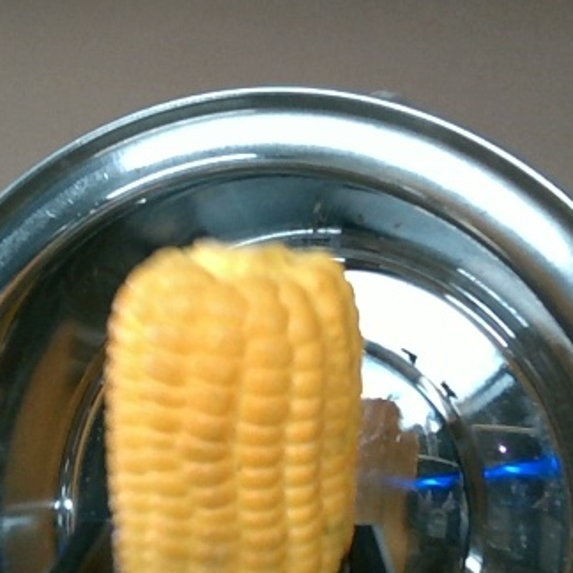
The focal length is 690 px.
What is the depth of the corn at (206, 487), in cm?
14.1
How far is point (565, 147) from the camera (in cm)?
30.2
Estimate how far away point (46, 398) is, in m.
0.24
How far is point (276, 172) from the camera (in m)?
0.20
